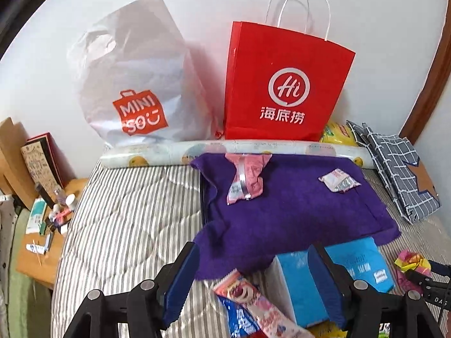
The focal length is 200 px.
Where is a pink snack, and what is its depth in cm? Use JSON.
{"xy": [246, 177], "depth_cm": 30.2}
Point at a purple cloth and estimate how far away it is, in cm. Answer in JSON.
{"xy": [289, 209], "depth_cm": 32.9}
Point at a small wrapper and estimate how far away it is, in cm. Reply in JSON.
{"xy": [339, 180], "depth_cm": 37.9}
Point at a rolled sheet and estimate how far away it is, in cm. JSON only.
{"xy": [225, 147], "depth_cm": 35.6}
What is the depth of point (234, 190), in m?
0.312
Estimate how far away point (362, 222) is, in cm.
33.1
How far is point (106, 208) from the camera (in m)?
0.268
